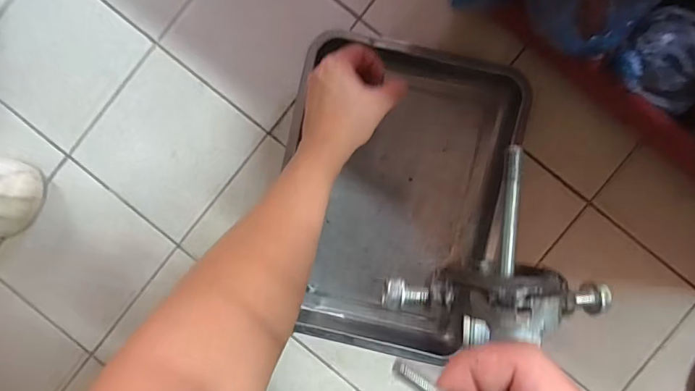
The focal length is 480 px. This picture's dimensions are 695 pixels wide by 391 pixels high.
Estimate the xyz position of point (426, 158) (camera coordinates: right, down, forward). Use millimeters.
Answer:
(107, -50, 647)

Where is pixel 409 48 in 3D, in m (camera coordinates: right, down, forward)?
(0.080, -0.189, 0.619)

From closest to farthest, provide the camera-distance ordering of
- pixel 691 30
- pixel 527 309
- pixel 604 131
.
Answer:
1. pixel 527 309
2. pixel 691 30
3. pixel 604 131

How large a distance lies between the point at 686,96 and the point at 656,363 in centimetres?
35.8

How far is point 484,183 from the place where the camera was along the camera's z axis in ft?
2.095

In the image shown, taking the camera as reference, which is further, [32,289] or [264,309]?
[32,289]

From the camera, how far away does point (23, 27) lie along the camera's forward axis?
0.652 m

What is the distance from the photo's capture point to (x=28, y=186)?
24.55 inches

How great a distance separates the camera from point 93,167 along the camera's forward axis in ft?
2.175

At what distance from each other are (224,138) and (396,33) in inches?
10.77

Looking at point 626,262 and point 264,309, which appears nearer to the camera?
point 264,309

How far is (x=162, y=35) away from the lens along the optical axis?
651mm

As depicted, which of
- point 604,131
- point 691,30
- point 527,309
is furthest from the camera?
point 604,131

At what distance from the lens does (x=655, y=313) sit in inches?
25.48

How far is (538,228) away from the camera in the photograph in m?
0.658

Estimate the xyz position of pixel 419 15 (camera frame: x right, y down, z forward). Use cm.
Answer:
(9.6, -23.9, 63.6)

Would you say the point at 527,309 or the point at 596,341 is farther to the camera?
the point at 596,341

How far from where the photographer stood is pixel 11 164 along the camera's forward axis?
0.628 m

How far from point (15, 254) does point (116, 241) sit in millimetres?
145

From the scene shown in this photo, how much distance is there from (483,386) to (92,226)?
650 mm

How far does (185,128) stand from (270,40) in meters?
0.167

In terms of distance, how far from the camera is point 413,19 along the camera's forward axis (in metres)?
0.639

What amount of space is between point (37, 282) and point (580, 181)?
0.767m
